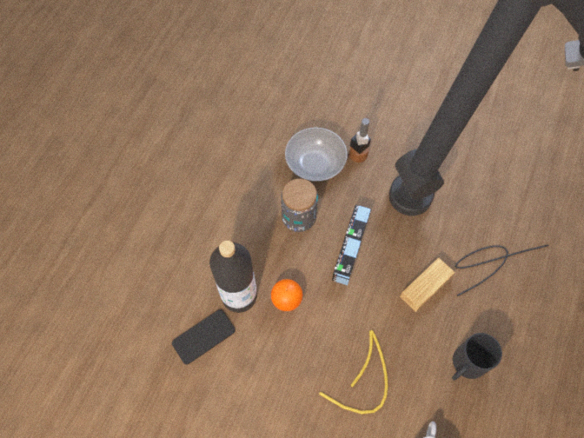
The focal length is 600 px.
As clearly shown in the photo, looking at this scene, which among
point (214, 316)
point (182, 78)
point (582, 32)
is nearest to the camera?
point (582, 32)

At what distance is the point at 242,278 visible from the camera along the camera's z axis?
125.2 cm

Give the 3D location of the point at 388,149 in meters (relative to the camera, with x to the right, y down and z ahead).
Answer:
(0.263, -0.191, 1.646)

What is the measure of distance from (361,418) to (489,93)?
0.978 meters

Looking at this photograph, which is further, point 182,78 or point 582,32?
point 182,78

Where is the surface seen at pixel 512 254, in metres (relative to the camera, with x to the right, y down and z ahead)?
(0.551, 0.088, 1.510)

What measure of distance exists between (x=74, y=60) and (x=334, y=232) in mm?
942

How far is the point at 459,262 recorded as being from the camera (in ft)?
4.928

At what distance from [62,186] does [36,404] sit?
56.5cm

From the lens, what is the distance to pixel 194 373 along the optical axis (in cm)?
139.1

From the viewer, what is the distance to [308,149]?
1.639 meters

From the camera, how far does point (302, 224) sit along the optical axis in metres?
1.496

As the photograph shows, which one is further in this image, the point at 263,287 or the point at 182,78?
the point at 182,78

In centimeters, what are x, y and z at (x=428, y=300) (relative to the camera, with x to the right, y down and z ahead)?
(33.3, 19.8, 146.5)

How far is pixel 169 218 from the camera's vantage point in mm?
1558

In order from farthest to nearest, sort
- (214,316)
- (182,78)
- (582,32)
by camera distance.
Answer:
1. (182,78)
2. (214,316)
3. (582,32)

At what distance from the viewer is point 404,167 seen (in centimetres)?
145.1

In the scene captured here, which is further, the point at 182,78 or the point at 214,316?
the point at 182,78

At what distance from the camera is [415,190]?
142.8cm

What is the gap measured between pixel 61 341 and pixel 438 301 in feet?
2.991

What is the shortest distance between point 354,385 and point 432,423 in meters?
0.190

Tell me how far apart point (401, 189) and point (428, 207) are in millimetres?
88

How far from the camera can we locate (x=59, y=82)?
1.742m
